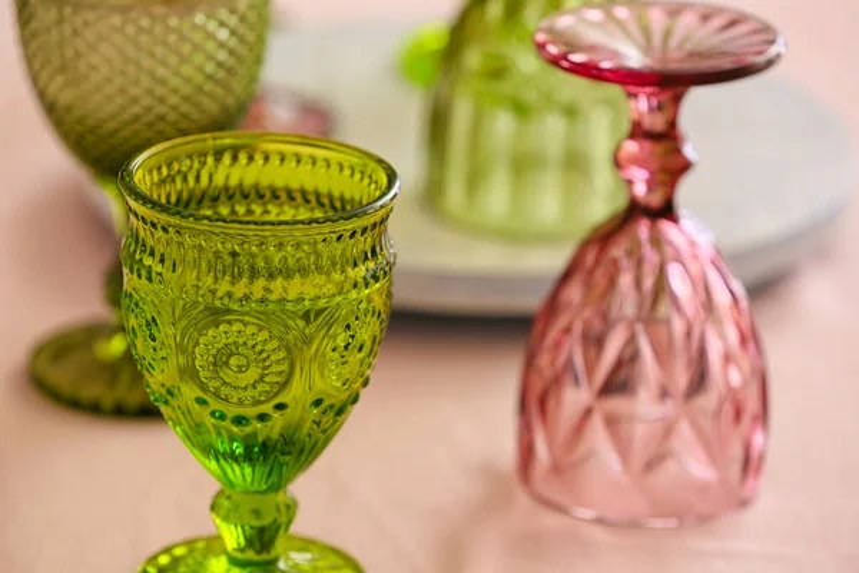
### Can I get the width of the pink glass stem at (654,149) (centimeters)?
Roughly 2.6 centimeters.

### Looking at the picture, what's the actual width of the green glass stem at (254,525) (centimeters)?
Roughly 2.4 centimeters.

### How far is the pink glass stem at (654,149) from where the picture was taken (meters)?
Roughly 0.793 meters.

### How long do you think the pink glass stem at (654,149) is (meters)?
Roughly 0.042 meters.

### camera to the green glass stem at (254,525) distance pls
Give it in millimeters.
Roughly 745 millimeters.

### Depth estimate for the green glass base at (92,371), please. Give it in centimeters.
Roughly 89.4 centimeters.

